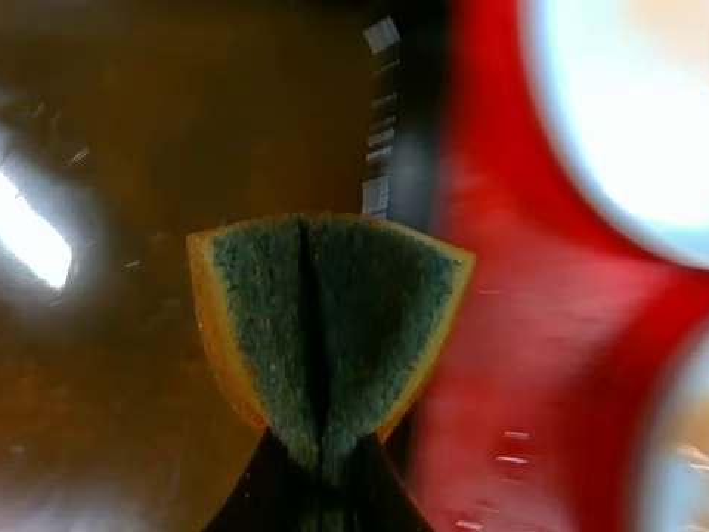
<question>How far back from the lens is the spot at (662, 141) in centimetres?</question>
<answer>17</answer>
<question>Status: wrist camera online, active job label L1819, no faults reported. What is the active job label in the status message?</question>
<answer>It's L1819.</answer>
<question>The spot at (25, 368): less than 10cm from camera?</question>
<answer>no</answer>
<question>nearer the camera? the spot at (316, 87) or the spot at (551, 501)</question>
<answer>spot at (316, 87)</answer>
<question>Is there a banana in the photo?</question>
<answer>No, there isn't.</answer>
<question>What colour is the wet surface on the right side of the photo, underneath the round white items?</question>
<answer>The surface on the right is red.</answer>
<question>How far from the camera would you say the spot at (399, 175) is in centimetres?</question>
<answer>16</answer>
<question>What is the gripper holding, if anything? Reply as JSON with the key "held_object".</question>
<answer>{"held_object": "sponge"}</answer>
